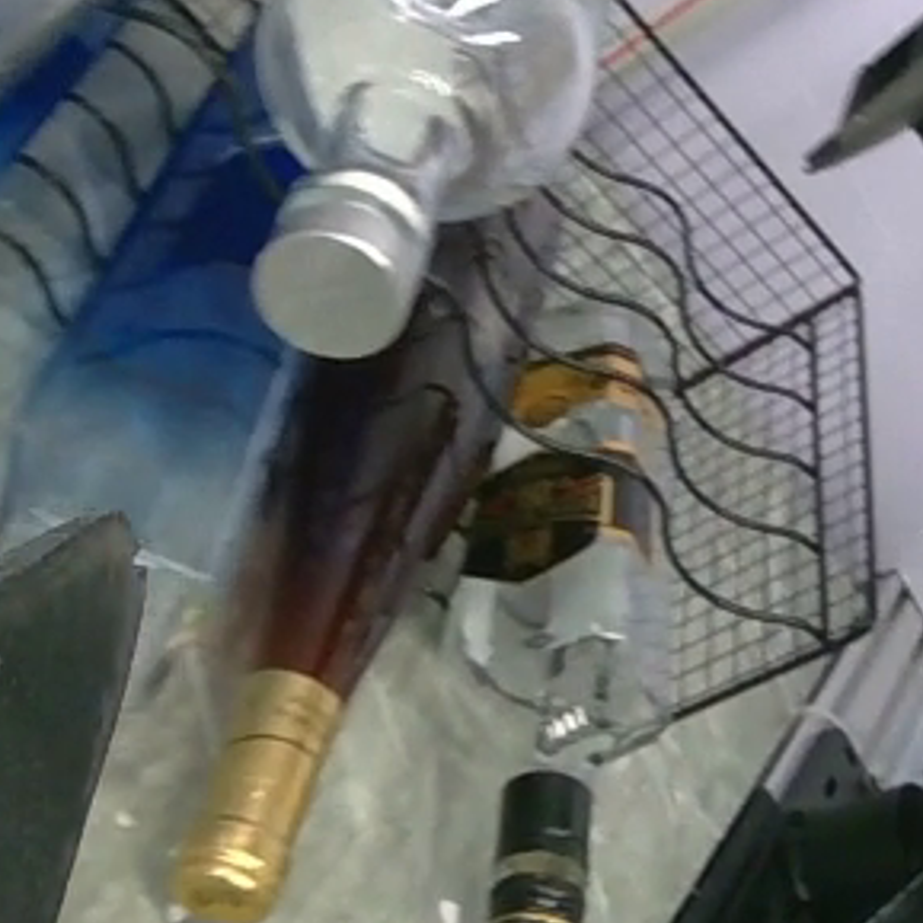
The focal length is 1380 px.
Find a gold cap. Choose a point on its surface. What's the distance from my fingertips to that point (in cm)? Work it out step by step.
Where the fingertips would meet: at (530, 554), depth ≈ 14.9 cm
Gold cap: at (285, 717), depth ≈ 37.4 cm
Forward = object depth − fingertip depth = 37.4 − 14.9 = 22.5 cm
Right of the fingertips ≈ -7.6 cm
Down from the fingertips ≈ 7.1 cm
Total distance = √(forward² + right² + down²) = √(22.5² + (-7.6)² + 7.1²) = 24.8 cm
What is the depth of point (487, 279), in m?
0.498
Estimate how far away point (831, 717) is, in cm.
71.7
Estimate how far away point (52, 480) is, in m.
0.370
